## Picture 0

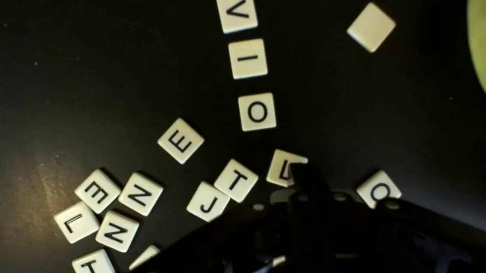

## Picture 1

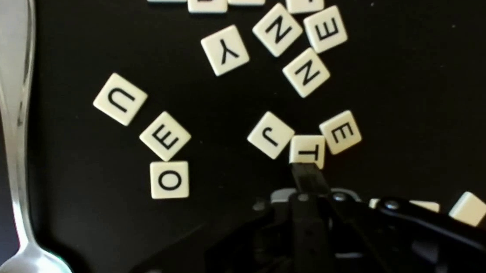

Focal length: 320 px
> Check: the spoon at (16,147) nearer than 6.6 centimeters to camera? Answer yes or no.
No
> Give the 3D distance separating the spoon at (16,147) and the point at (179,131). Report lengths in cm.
It's about 7.3 centimeters.
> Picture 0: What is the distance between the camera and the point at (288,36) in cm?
The depth is 17.1 centimeters.
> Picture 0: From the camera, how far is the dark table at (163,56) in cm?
That's 17.1 centimeters.
